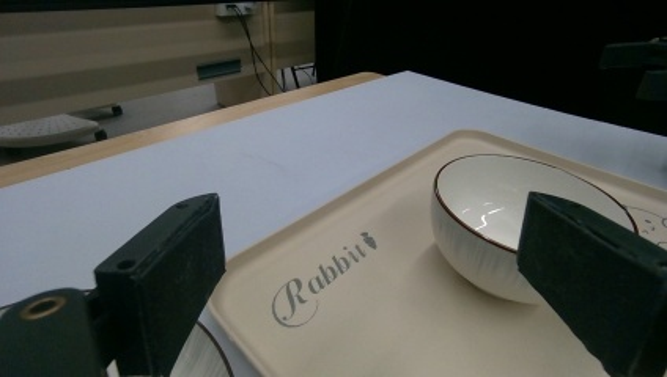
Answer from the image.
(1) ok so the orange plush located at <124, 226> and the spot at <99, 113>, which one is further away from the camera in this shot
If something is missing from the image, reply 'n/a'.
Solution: n/a
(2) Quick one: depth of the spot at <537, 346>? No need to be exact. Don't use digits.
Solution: One hundred ninety-nine millimetres
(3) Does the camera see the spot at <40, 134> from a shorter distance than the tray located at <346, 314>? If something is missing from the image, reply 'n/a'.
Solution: No
